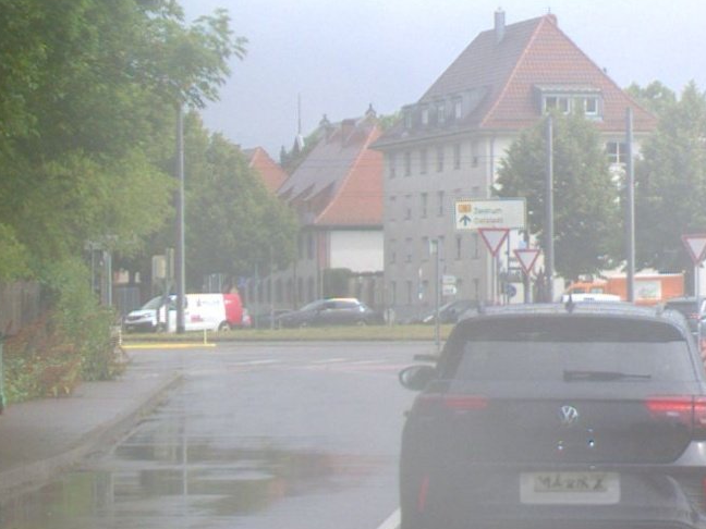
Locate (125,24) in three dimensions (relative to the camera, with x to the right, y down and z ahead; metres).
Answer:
(-2.09, -2.20, 34.56)

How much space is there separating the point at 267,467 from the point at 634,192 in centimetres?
229

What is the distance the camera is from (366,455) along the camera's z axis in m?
18.8

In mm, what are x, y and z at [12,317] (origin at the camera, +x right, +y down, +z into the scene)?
(-5297, 813, 58312)

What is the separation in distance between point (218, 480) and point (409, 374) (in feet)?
3.65

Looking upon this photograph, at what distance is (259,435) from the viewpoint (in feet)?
61.8

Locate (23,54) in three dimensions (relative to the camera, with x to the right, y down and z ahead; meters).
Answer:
(-2.84, -1.79, 32.31)

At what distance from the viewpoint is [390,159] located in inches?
741

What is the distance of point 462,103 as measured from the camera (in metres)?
18.9

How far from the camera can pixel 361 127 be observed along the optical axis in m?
18.9

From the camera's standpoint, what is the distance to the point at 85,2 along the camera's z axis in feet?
101

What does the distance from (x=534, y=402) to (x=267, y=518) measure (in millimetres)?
1474

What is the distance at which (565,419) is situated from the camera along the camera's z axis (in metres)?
18.6

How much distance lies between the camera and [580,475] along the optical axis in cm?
1854

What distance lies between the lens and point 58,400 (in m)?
60.9
